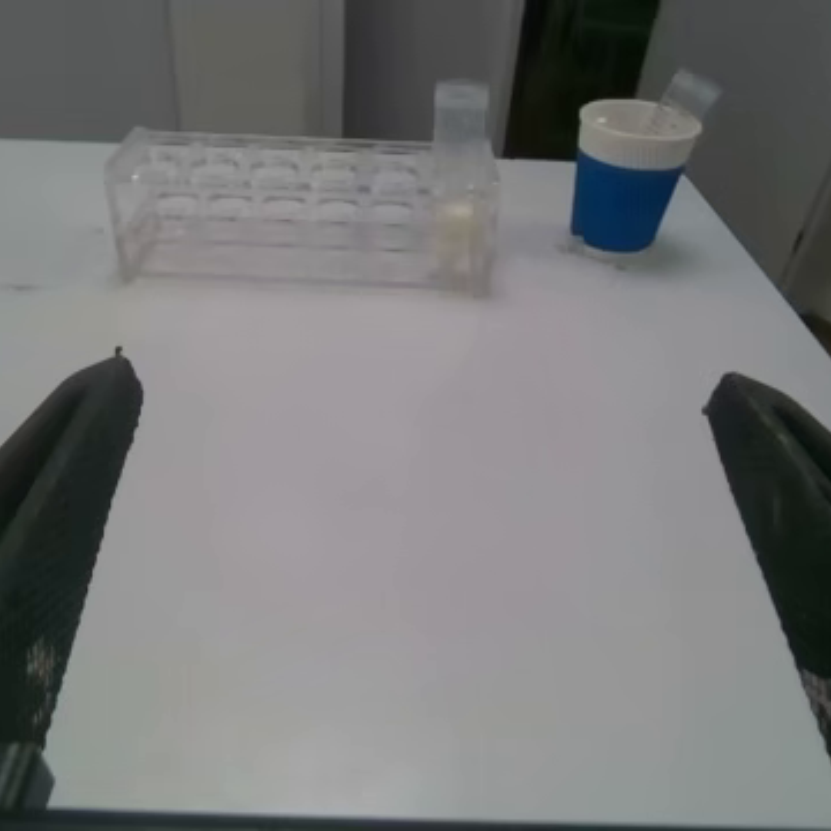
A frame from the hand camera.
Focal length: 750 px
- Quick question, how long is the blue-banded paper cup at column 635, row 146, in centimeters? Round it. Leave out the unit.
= 10
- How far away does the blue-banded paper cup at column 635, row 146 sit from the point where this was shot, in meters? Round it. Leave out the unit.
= 0.47
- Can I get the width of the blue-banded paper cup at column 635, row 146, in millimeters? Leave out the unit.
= 64
